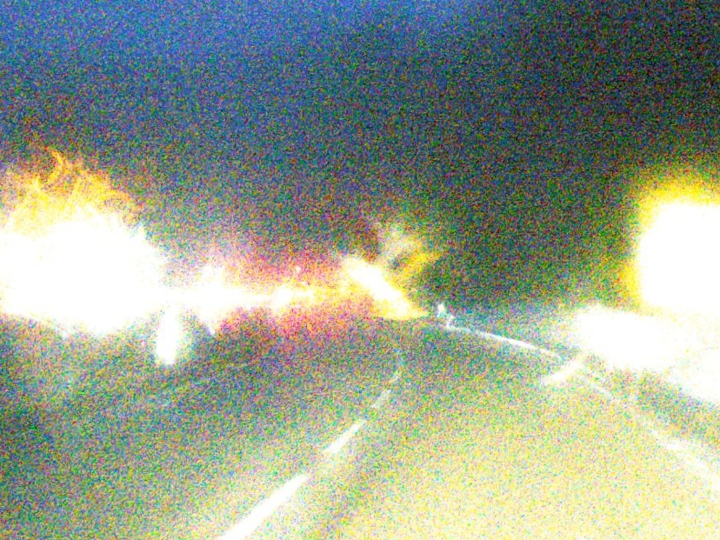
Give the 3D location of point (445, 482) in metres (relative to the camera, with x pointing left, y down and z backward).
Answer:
(-0.72, 1.72, -11.95)

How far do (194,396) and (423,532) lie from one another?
1941cm

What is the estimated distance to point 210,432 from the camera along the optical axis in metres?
16.4

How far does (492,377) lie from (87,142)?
3760cm

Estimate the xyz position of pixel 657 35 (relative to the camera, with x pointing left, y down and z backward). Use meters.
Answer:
(-5.62, -4.25, -26.22)

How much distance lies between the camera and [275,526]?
32.3 ft

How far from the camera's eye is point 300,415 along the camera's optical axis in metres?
18.8

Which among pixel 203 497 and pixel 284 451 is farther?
pixel 284 451

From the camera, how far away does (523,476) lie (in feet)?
40.2

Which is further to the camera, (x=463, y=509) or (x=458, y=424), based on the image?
(x=458, y=424)

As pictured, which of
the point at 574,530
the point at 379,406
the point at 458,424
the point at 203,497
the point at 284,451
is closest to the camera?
the point at 574,530

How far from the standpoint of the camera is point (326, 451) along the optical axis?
46.7 feet

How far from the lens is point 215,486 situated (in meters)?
11.7

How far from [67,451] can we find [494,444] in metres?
4.32

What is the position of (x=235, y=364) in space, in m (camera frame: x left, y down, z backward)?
(2.66, 1.96, -31.02)

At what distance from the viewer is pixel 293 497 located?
1107 centimetres

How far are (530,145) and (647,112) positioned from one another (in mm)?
2342

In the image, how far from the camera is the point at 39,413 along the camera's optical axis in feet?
58.3

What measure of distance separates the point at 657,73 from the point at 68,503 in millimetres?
18296

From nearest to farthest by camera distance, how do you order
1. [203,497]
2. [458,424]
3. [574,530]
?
[574,530]
[203,497]
[458,424]

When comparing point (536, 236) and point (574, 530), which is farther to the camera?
point (536, 236)

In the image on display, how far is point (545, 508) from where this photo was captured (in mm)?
10329

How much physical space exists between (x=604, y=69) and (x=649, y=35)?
104 cm
